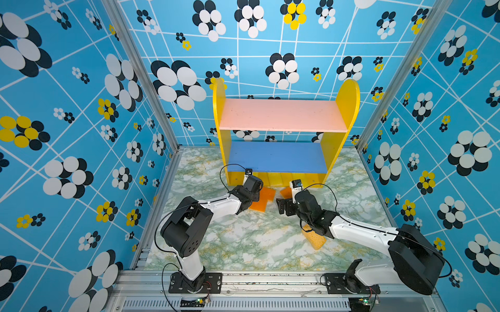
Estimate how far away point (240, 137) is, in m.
1.231
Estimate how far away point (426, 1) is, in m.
0.701
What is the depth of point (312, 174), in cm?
106.2
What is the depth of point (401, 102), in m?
0.919
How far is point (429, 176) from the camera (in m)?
0.773
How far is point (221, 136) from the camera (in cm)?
76.9
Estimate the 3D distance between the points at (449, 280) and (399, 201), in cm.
33.9
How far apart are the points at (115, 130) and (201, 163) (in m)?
0.470
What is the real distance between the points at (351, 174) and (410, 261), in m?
0.719
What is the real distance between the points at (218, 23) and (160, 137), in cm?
66.4
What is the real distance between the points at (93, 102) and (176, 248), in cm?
56.9
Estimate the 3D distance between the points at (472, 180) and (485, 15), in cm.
50.1
